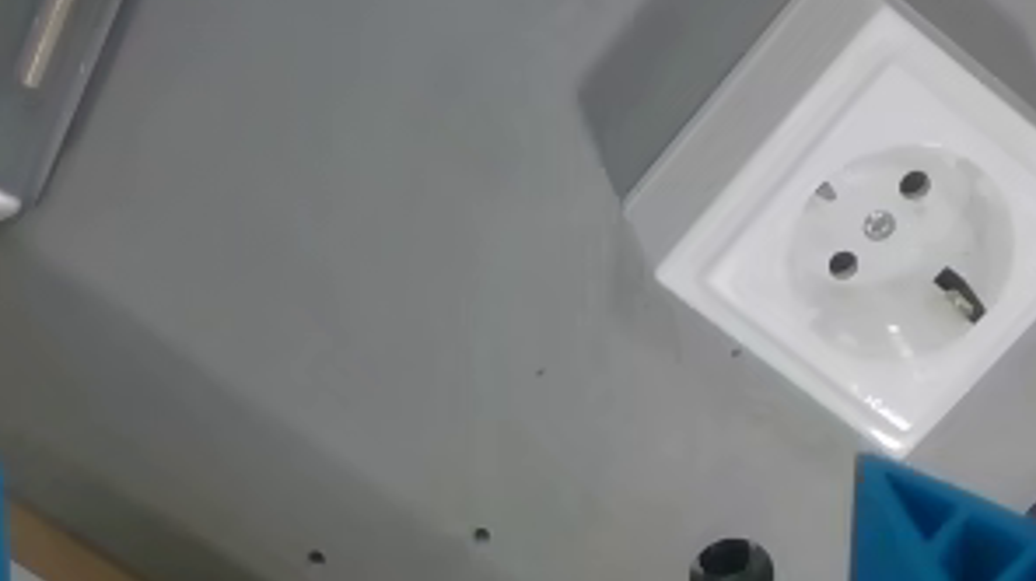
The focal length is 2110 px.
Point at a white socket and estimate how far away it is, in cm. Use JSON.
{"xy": [866, 211], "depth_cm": 38.6}
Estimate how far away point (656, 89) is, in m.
0.411
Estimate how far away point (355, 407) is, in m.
0.441
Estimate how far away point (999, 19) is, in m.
0.405
